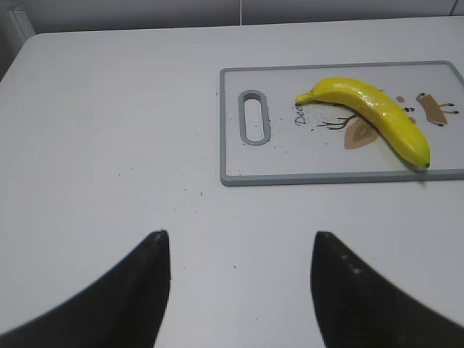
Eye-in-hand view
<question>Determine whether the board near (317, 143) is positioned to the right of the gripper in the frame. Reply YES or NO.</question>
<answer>YES.</answer>
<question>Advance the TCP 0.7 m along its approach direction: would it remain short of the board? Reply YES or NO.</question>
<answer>NO.</answer>
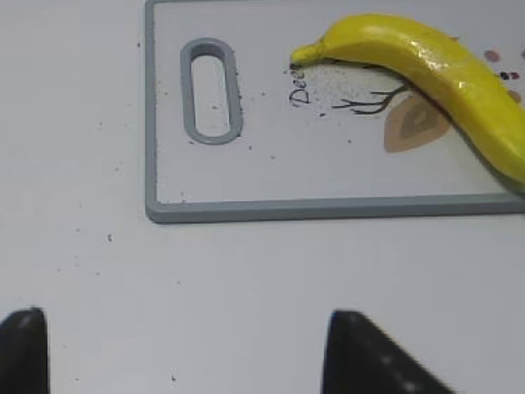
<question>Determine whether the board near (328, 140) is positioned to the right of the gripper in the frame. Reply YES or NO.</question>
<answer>YES.</answer>
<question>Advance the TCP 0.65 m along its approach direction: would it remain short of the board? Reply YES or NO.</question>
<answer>NO.</answer>
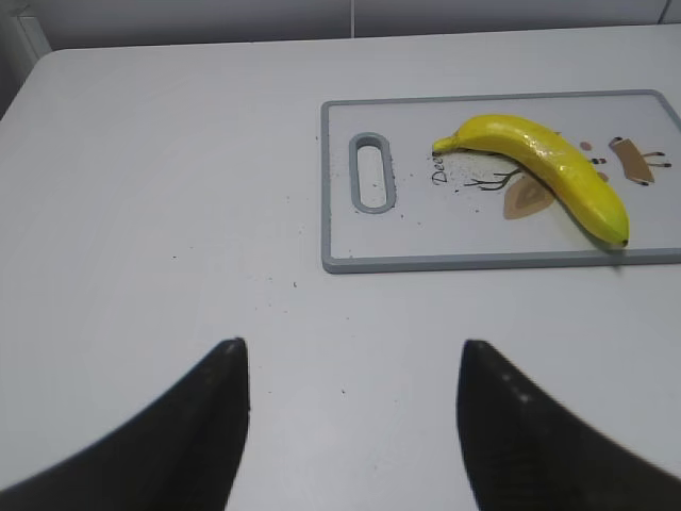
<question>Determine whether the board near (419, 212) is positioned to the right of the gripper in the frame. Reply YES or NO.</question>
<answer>YES.</answer>
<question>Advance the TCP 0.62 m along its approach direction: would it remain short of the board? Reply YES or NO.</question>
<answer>NO.</answer>
